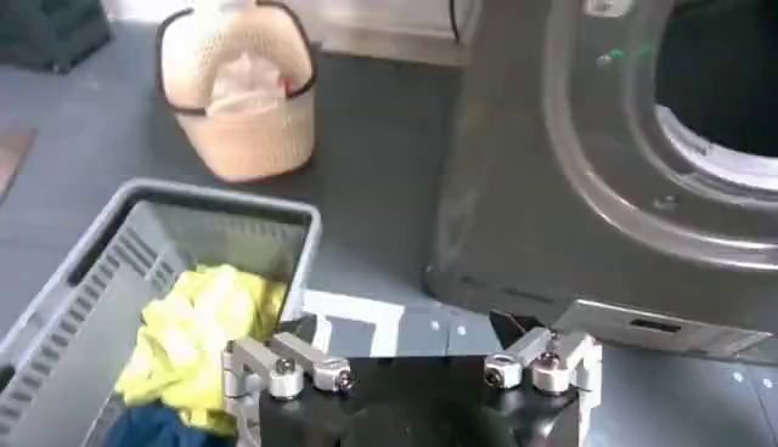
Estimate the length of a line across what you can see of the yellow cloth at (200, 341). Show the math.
Physical size ≈ 21.6 cm
Endpoints: (176, 408), (228, 265)
Size in the image = √((228 − 176)² + (408 − 265)²) = 152 px
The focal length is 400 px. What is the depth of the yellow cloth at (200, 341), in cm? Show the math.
Distance from the camera = focal length × physical size / size in the image = 400 × 21.6 / 152 = 56.8 cm
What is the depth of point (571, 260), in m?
0.523
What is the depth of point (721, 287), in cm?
50.1
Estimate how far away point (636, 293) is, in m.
0.550
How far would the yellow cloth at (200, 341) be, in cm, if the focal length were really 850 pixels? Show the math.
Distance from the camera = focal length × physical size / size in the image = 850 × 21.6 / 152 = 120.8 cm
